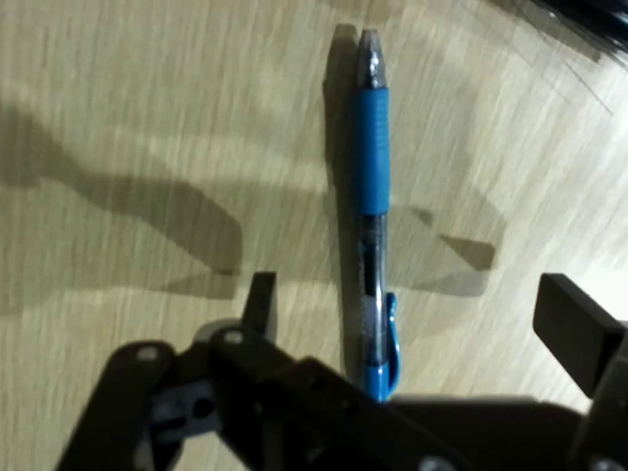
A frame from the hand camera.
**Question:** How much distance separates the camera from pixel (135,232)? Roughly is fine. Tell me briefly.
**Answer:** Looking through the camera, pixel (135,232) is about 16 cm away.

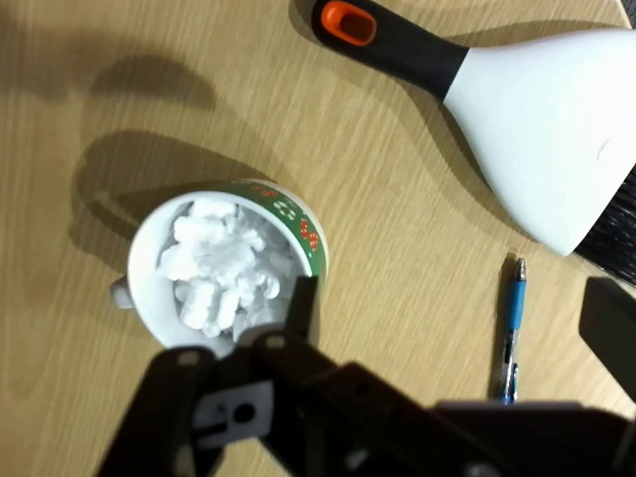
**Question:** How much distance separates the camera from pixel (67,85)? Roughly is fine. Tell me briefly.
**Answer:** Looking through the camera, pixel (67,85) is about 37 cm away.

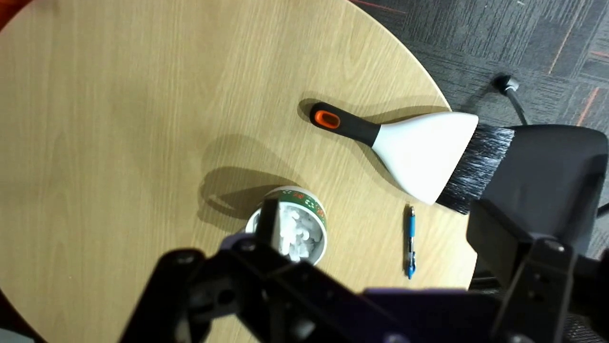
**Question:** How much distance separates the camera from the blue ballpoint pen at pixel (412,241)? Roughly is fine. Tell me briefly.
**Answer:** Looking through the camera, the blue ballpoint pen at pixel (412,241) is about 58 cm away.

